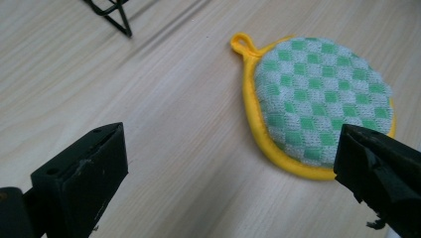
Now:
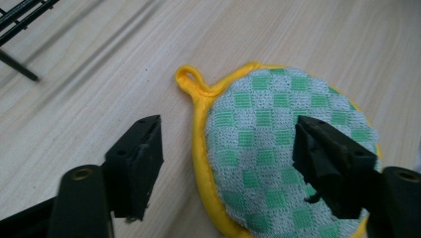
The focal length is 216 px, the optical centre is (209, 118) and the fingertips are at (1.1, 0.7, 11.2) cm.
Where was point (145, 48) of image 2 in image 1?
[207, 21]
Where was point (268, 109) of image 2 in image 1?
[303, 63]
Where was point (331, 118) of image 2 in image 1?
[352, 74]
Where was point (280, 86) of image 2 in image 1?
[313, 48]
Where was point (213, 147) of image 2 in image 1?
[261, 85]
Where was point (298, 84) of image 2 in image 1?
[327, 48]
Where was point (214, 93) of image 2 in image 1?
[261, 54]
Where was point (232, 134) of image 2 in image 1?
[276, 75]
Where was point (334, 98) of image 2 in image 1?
[355, 59]
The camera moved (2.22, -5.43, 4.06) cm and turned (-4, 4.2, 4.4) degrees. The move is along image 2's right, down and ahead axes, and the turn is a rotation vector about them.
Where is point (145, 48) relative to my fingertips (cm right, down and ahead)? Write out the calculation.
In image 1: (207, 21)
Lens distortion: small
With the camera's turn undone = (207, 21) rotated by (4, -4.2, -4.4) degrees = (182, 3)
Disparity in y = 3 - 48 = -45 px
Pixels from centre = 3 - 118 = -115 px
Depth = (focal length * move down - pixels from centre * move ahead) / disparity = (216 * (-5.43) - (-115) * 4.06) / (-45) = (-1172.88 - (-466.9)) / (-45) = -705.98 / (-45) = 15.7 cm
Right of the camera = (x - centre x) * depth / focal length = (145 - 209) * 15.7 / 216 = -4.7 cm
Down from the camera = (y - centre y) * depth / focal length = (48 - 118) * 15.7 / 216 = -5.1 cm
From the fingertips = (right, down, depth) - fingertips = (-4.7, -5.1, 15.7) - (1.1, 0.7, 11.2) = (-5.8, -5.8, 4.5) cm
Between the fingers? no
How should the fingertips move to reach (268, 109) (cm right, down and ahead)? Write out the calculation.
In image 1: (303, 63)
Lens distortion: small
With the camera's turn undone = (303, 63) rotated by (4, -4.2, -4.4) degrees = (282, 42)
Disparity in y = 42 - 109 = -67 px
Pixels from centre = 42 - 118 = -76 px
Depth = (focal length * move down - pixels from centre * move ahead) / disparity = (216 * (-5.43) - (-76) * 4.06) / (-67) = (-1172.88 - (-308.56)) / (-67) = -864.32 / (-67) = 12.9 cm
Right of the camera = (x - centre x) * depth / focal length = (268 - 209) * 12.9 / 216 = 3.5 cm
Down from the camera = (y - centre y) * depth / focal length = (109 - 118) * 12.9 / 216 = -0.5 cm
From the fingertips = (right, down, depth) - fingertips = (3.5, -0.5, 12.9) - (1.1, 0.7, 11.2) = (2.4, -1.2, 1.7) cm
Between the fingers? no
